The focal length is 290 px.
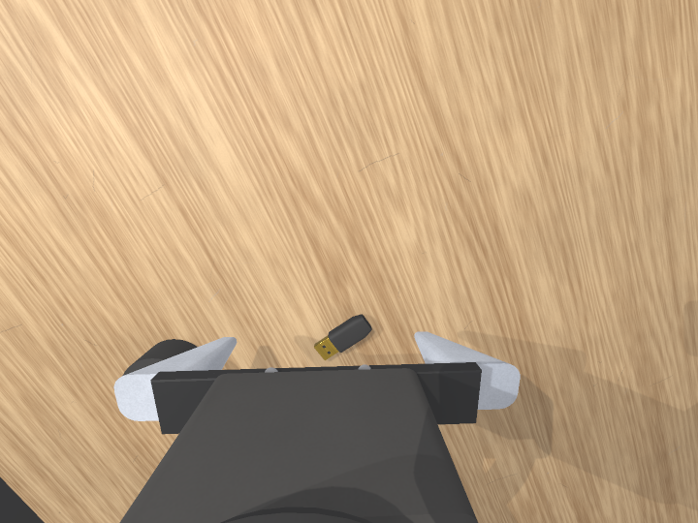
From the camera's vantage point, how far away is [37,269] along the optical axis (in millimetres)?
171

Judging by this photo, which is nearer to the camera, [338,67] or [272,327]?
[338,67]

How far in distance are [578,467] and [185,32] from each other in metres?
0.387

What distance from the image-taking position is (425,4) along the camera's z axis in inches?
5.71

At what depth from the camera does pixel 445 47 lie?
150 mm

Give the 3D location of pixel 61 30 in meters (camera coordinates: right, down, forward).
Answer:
(-0.143, -0.115, 0.143)

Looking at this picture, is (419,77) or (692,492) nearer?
(419,77)

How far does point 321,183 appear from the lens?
0.165m

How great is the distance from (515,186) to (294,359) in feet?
0.575

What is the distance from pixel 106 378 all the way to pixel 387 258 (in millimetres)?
202

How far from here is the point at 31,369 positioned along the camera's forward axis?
7.37 inches

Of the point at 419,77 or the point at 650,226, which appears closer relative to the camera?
the point at 419,77

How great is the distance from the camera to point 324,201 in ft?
0.548

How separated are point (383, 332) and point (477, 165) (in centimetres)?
11.7

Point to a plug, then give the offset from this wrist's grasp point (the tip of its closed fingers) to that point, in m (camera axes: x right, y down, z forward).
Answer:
(343, 336), offset (0.009, 0.005, 0.024)

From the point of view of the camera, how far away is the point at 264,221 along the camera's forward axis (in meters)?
0.169

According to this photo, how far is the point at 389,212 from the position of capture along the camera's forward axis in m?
0.170

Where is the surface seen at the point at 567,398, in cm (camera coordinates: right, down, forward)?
(15.8, 9.9, 20.6)
